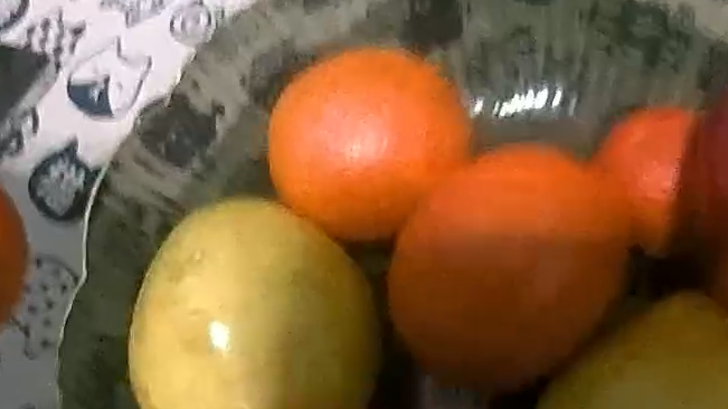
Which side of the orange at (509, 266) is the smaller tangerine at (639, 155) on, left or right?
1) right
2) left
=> 1)
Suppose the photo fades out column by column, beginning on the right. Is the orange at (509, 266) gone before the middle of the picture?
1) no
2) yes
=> 2)
